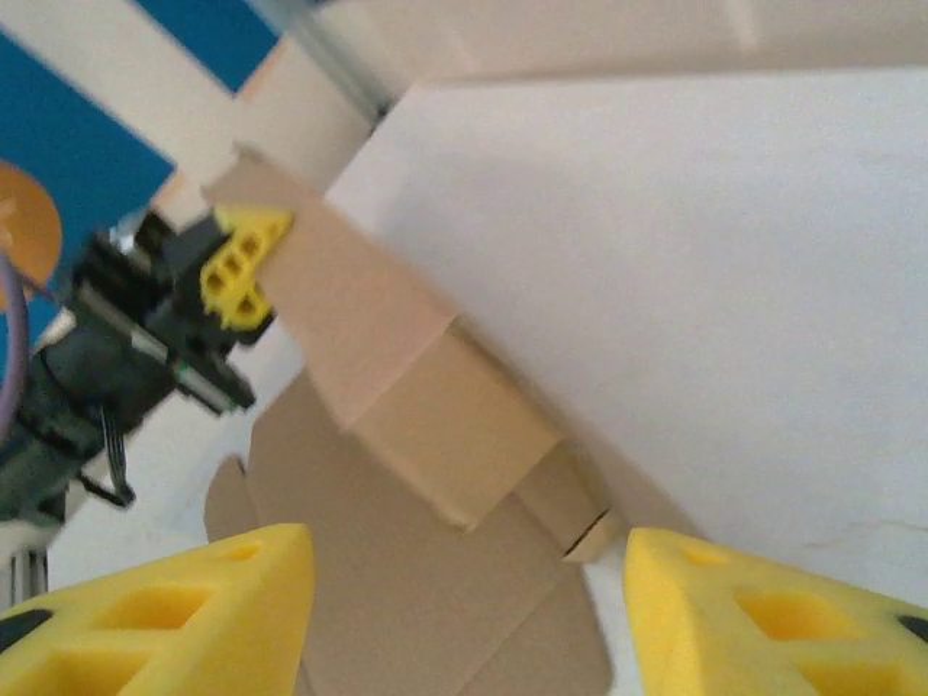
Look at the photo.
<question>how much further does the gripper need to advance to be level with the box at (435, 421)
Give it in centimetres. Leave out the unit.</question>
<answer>8.6</answer>
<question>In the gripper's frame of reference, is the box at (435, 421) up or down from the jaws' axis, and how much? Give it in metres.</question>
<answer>down by 0.032</answer>
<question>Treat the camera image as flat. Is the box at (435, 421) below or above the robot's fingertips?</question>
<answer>above</answer>
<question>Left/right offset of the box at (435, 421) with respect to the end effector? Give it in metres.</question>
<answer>left by 0.010</answer>
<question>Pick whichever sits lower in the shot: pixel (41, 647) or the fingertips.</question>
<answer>pixel (41, 647)</answer>
